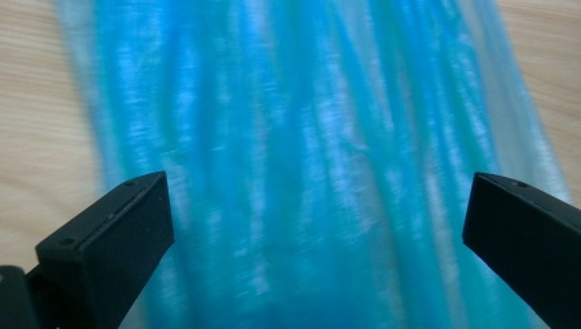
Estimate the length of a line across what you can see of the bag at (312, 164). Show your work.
Physical size ≈ 21.3 cm
Opposite edges: (100, 164), (557, 164)
Size in the image = 557 − 100 = 457 px
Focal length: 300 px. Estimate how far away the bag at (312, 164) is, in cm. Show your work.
Distance from the camera = focal length × physical size ÷ size in the image = 300 × 21.3 ÷ 457 = 14.0 cm
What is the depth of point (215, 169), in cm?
12.1
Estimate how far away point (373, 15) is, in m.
0.166
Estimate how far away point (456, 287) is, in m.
0.120
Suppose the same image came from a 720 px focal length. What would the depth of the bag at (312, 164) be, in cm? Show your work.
Distance from the camera = focal length × physical size ÷ size in the image = 720 × 21.3 ÷ 457 = 33.6 cm
